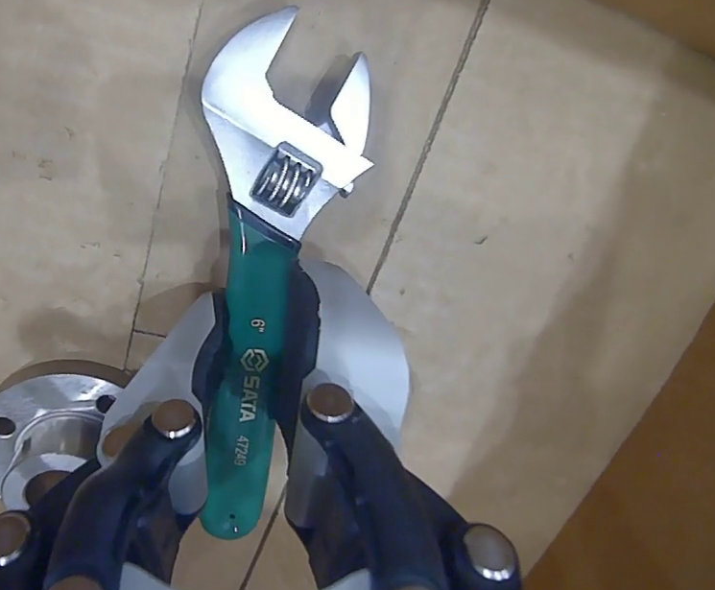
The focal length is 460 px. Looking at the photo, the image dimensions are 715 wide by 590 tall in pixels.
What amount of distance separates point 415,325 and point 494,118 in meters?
0.059

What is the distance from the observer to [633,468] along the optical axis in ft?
0.578

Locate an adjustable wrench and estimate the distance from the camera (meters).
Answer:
(280, 138), 0.103 meters

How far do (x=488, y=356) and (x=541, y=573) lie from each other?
4.29 inches

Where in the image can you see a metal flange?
(27,427)

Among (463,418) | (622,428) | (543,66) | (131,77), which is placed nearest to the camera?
(131,77)

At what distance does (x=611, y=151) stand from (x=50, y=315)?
15.7 cm

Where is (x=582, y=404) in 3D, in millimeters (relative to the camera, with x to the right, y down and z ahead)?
(74, 37, 170)

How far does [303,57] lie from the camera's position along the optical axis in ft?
0.344

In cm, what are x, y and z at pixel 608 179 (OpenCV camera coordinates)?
(6.7, -3.1, 13.9)

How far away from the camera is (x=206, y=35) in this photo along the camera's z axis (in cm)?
9.7

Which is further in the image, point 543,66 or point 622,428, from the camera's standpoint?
point 622,428

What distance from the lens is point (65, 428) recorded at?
0.362 ft

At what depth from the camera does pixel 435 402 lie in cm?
15.3

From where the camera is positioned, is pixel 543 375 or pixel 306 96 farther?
pixel 543 375

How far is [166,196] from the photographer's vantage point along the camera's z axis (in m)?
0.107

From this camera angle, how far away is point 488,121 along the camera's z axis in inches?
4.85

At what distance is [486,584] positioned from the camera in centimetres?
6.7

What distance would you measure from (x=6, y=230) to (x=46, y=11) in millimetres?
51
